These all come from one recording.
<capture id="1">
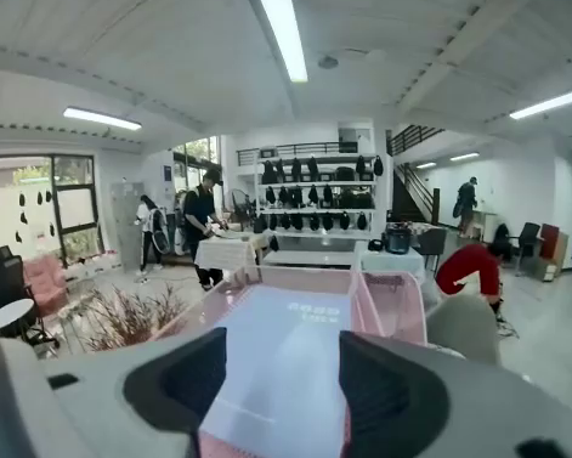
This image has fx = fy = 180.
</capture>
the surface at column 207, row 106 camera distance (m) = 2.7
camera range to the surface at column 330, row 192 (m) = 2.7
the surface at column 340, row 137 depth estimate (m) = 8.5
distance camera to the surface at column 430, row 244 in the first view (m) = 2.2
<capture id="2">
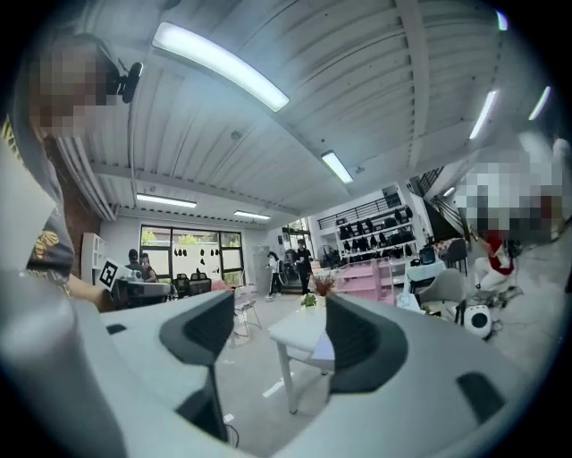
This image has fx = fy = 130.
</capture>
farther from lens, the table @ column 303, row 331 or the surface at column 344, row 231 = surface at column 344, row 231
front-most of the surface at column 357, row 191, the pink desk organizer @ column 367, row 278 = pink desk organizer @ column 367, row 278
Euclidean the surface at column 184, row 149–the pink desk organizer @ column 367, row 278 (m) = 2.6
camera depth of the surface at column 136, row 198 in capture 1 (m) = 3.5
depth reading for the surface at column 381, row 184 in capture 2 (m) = 3.2
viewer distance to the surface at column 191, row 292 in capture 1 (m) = 2.5
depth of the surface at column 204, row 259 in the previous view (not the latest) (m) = 2.1
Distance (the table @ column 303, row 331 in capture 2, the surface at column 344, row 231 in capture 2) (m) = 3.3
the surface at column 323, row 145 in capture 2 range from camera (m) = 2.0
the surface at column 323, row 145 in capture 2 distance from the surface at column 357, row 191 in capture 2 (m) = 2.4
